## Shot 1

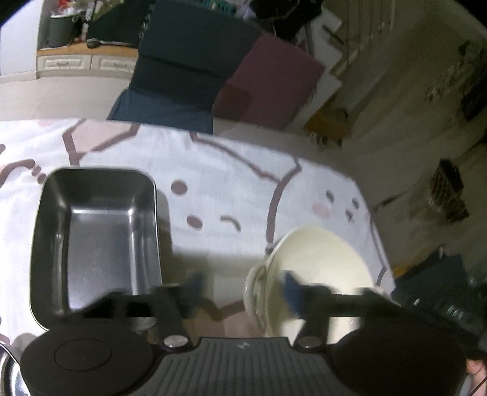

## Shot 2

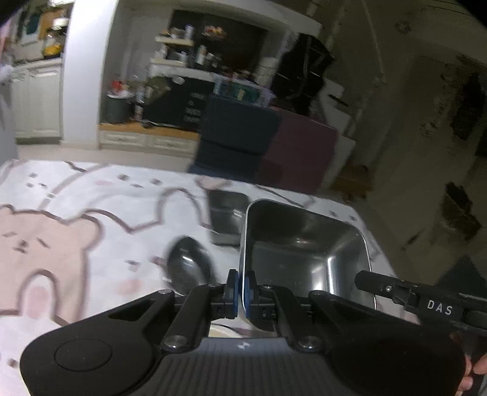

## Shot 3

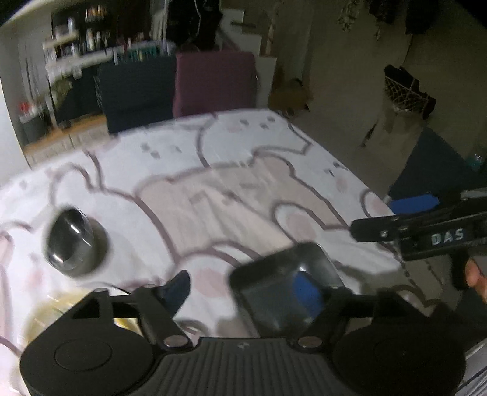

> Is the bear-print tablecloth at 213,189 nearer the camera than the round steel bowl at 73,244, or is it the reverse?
The round steel bowl
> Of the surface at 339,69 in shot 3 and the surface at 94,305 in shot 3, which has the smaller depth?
The surface at 94,305 in shot 3
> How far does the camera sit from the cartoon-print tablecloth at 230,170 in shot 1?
308 mm
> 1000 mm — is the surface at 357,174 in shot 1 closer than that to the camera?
No
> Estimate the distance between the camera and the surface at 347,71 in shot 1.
1651 mm
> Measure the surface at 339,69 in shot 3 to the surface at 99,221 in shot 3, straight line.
2891 mm
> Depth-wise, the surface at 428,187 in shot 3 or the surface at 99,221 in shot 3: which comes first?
The surface at 99,221 in shot 3
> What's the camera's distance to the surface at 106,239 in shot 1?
191 mm
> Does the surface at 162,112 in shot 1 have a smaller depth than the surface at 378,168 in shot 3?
Yes
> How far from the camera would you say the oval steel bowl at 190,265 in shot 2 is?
400 mm
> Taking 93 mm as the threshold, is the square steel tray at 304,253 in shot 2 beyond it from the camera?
Yes
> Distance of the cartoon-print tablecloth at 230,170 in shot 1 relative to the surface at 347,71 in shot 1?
2168 mm
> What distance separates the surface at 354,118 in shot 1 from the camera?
2435 mm
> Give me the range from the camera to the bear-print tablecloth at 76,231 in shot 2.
362 mm
